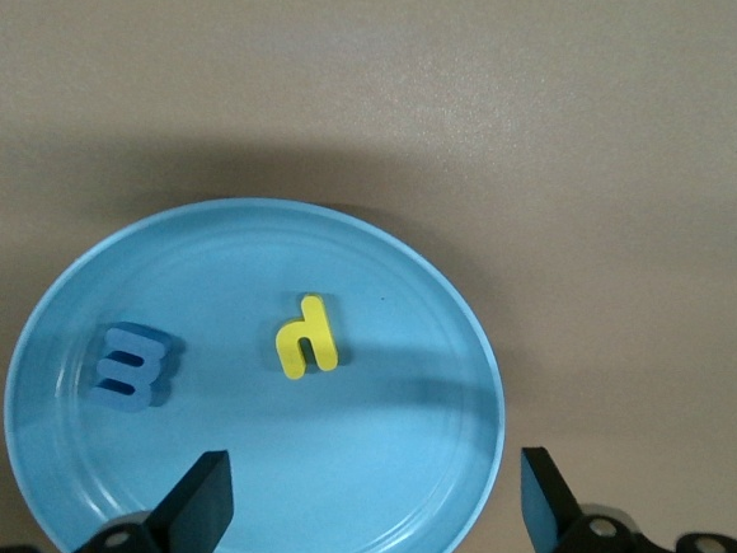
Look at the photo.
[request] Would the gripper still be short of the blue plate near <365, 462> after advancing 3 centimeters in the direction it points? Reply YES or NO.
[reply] YES
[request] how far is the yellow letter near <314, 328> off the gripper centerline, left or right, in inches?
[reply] left 1.1 inches
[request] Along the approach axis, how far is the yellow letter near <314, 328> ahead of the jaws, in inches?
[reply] about 1.8 inches
